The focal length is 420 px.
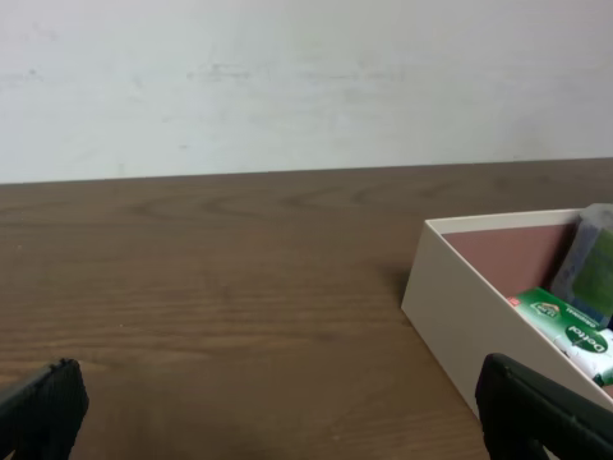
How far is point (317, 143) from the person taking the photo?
603 millimetres

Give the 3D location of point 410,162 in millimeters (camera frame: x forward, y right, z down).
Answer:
(663, 161, -105)

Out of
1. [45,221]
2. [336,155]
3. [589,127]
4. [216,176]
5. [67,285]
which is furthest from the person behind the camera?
[589,127]

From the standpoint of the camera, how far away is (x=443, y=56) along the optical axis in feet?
1.929

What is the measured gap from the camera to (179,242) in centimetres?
44.0

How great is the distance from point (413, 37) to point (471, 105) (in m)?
0.148

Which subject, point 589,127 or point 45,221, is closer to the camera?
point 45,221

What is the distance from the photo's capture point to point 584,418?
72 millimetres

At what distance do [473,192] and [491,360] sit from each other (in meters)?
0.565

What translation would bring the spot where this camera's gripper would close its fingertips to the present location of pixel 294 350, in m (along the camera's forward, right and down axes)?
(0.233, -0.001, 0.062)

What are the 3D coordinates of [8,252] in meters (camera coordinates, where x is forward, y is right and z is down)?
(0.393, -0.302, 0.023)

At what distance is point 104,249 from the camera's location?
0.413 m

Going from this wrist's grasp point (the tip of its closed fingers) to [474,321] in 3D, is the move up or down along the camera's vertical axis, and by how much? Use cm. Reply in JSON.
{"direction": "down", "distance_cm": 2.7}

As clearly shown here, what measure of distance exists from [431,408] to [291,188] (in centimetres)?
34.9

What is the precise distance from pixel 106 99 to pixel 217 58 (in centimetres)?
14.7

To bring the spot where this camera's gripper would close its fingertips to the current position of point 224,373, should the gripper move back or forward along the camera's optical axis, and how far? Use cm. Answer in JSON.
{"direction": "forward", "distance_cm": 20.7}

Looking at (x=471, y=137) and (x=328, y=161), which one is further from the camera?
(x=471, y=137)

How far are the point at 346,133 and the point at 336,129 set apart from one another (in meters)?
0.017

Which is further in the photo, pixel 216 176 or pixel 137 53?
pixel 216 176

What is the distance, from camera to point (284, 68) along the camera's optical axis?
0.536m

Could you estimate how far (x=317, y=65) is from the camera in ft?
1.790

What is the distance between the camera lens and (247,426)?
0.882 ft

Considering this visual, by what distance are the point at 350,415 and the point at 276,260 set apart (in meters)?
0.183

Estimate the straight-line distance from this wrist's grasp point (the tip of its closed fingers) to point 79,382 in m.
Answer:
0.043

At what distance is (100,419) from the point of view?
259 millimetres

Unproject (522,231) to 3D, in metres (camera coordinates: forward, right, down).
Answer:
(0.368, 0.183, 0.002)

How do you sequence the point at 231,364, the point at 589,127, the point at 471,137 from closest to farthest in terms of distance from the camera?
the point at 231,364 < the point at 471,137 < the point at 589,127
